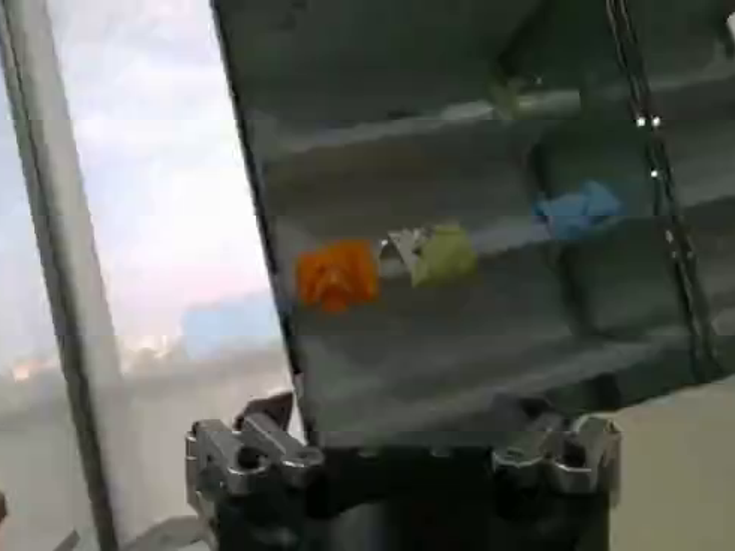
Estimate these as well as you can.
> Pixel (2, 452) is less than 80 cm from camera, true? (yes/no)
no
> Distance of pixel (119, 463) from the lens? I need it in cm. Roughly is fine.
~159 cm
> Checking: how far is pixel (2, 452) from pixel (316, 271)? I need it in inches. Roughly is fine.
~50 in
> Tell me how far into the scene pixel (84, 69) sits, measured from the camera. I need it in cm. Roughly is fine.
~168 cm
